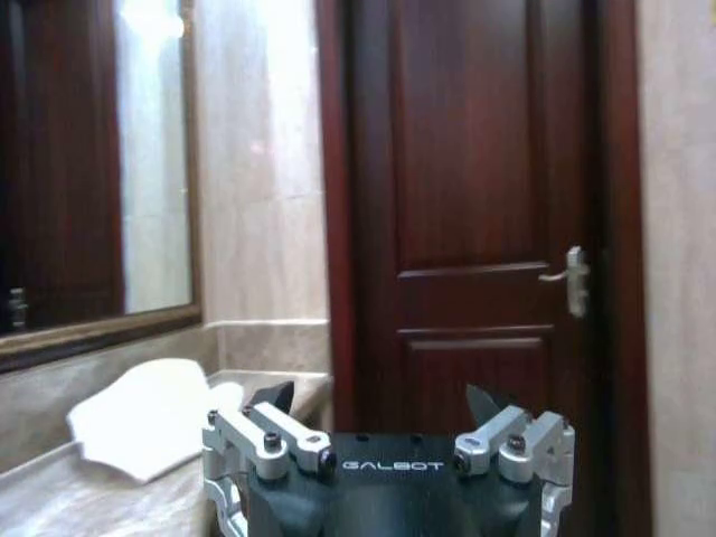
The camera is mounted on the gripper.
which of the point at (220, 153) and the point at (188, 472) does the camera see from farther away
Format: JSON
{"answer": "point at (220, 153)"}
Is the point at (364, 389) or is the point at (609, 177) the farther one from the camera? Format: JSON
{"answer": "point at (364, 389)"}
Distance from the point at (175, 298) to the point at (188, 472), in cm? Format: JSON
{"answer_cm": 72.3}
Tell me the distance from the camera to the point at (113, 189). I need it in cm. Format: JSON
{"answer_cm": 125.8}
Is the point at (416, 102) more distant from the camera than 50 cm? Format: JSON
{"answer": true}
camera to the point at (175, 298) distance pls
I need it in cm. Format: JSON
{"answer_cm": 121.8}
